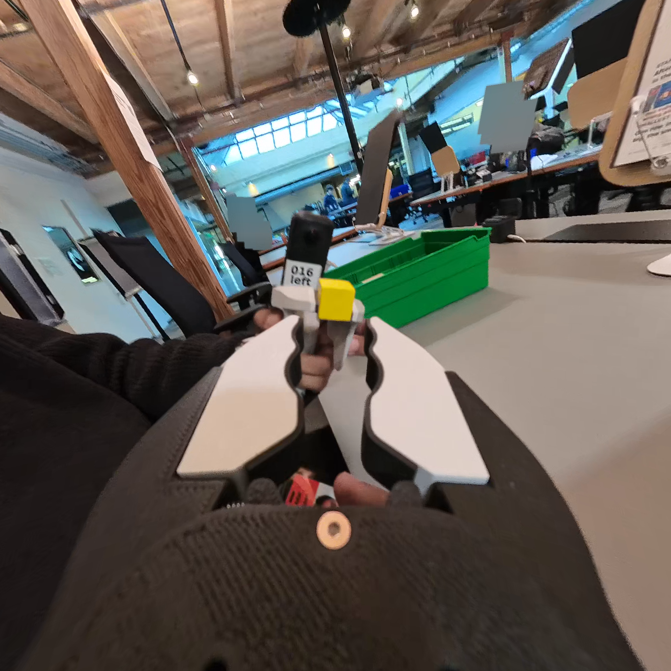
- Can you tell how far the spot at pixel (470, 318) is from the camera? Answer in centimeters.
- 44.0 cm.
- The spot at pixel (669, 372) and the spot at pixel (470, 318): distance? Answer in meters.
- 0.220 m.
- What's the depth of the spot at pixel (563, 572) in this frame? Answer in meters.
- 0.049 m.
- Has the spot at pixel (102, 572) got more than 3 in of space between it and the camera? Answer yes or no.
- No.
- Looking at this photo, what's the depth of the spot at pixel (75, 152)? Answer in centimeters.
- 450.2 cm.
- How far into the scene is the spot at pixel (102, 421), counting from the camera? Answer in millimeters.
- 255 mm.
